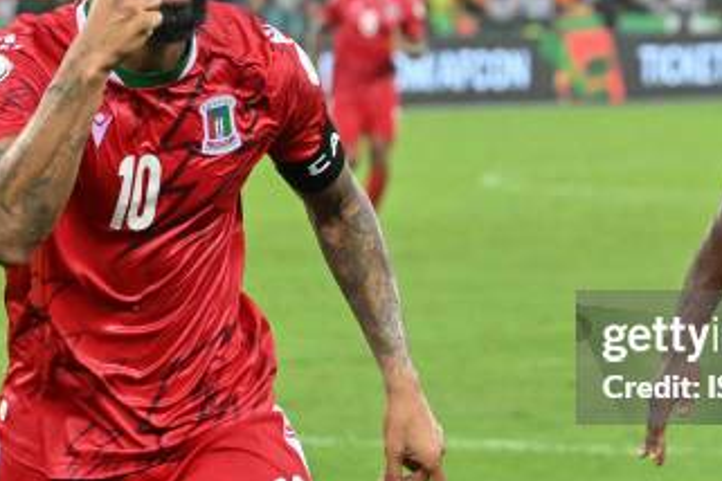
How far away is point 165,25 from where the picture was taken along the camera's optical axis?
11599 millimetres

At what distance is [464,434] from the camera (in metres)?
26.5

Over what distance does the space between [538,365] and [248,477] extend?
18.4 metres

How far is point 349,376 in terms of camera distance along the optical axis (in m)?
30.2

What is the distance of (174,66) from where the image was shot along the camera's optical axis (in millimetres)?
12287

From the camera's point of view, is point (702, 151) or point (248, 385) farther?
point (702, 151)

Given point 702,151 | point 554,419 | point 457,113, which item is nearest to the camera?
point 554,419

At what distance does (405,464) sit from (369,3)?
119ft

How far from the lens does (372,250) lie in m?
13.5

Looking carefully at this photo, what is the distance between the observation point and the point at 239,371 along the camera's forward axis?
12891 millimetres

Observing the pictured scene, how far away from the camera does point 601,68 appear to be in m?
77.6

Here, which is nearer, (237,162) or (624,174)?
(237,162)

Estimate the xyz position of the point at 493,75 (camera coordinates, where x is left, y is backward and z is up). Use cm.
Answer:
(-180, -7616, 224)

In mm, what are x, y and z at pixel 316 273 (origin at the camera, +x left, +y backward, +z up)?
(319, -39856, -231)

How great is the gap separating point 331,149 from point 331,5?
35747 mm

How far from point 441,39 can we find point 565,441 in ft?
158

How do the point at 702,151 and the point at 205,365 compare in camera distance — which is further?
the point at 702,151

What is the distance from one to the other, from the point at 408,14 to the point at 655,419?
34.1 m

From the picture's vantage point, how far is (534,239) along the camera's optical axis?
145 ft

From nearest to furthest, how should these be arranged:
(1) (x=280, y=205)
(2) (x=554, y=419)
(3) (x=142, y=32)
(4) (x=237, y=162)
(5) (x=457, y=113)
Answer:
(3) (x=142, y=32) < (4) (x=237, y=162) < (2) (x=554, y=419) < (1) (x=280, y=205) < (5) (x=457, y=113)

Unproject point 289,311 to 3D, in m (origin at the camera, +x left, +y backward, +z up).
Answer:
(0.46, -35.77, -0.45)

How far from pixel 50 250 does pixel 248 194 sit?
39591 mm

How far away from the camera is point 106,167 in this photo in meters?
12.1
